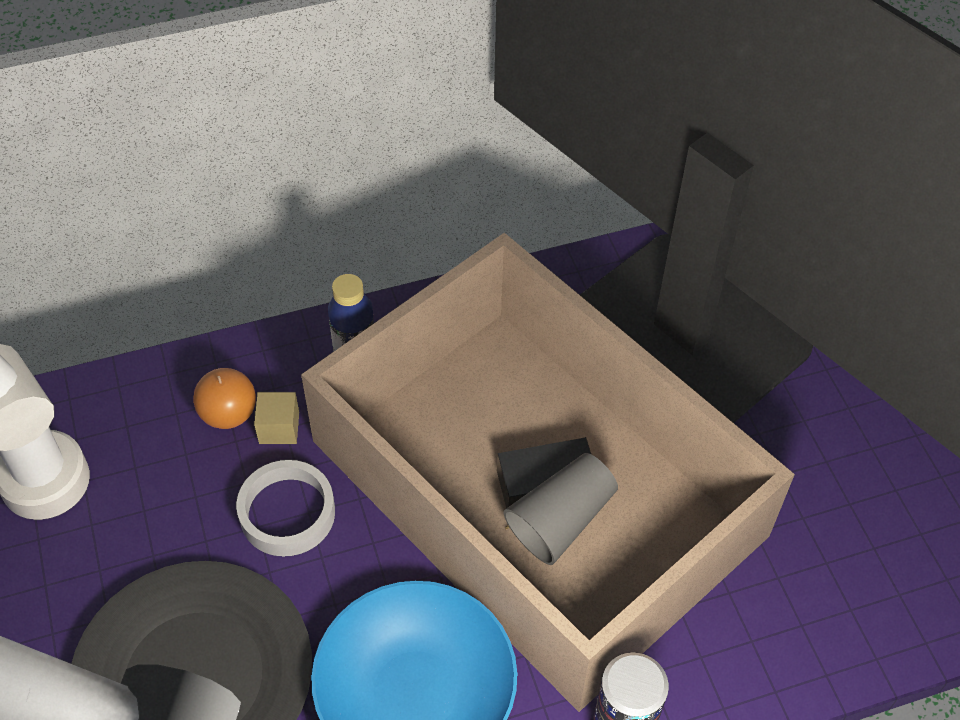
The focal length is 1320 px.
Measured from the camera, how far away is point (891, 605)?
1.24 m

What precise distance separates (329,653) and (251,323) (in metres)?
0.40

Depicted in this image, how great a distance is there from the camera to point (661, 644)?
3.988 feet

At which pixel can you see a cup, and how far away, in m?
[561,507], 1.200 m

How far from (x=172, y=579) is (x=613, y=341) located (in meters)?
0.47

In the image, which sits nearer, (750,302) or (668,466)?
(668,466)

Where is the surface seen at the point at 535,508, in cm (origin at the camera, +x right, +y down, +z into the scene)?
(5.0, 13.4, 119.8)

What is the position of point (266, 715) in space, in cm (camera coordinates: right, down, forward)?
(-18.8, 31.2, 116.3)

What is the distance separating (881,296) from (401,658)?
0.54 metres

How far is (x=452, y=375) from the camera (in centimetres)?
138.1

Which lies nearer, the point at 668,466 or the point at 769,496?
the point at 769,496

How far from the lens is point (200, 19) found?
1.32 meters

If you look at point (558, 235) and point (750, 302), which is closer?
point (750, 302)

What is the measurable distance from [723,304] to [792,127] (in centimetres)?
34.3

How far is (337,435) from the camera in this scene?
1.26 m

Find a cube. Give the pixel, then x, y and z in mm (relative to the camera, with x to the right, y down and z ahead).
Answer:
(277,418), at (-200, 58, 1307)

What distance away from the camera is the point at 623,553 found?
49.80 inches

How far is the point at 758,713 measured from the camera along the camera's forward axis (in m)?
1.18

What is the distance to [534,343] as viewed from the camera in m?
1.40
